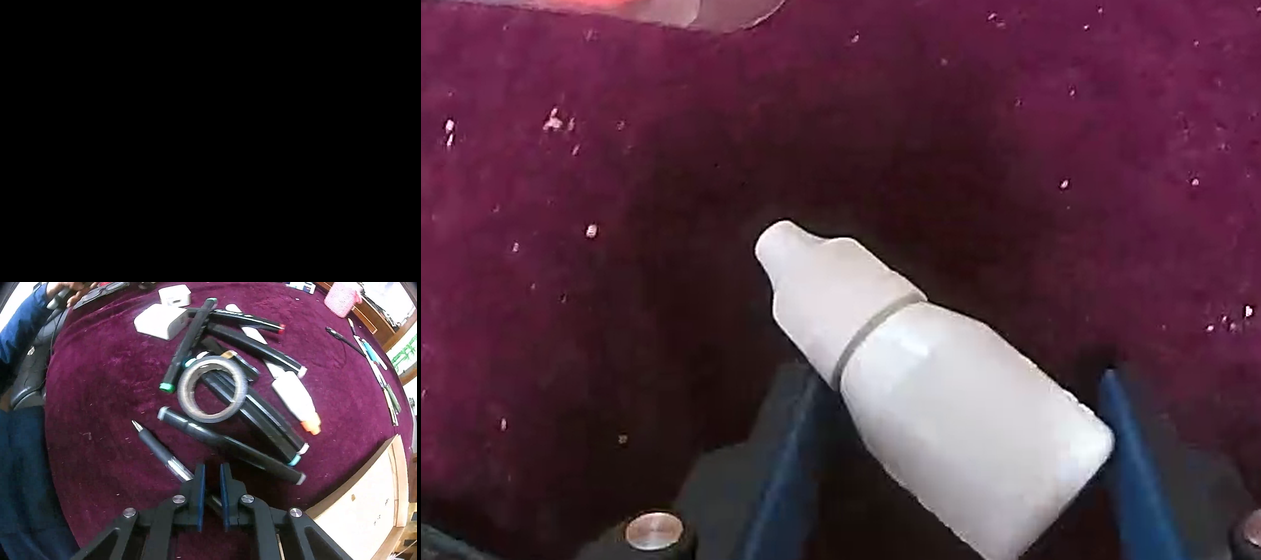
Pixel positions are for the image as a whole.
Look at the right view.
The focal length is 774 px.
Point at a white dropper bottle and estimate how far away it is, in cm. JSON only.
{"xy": [950, 400], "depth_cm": 9.9}
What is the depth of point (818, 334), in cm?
10.9
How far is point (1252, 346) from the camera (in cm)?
12.7
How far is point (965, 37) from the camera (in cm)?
15.0
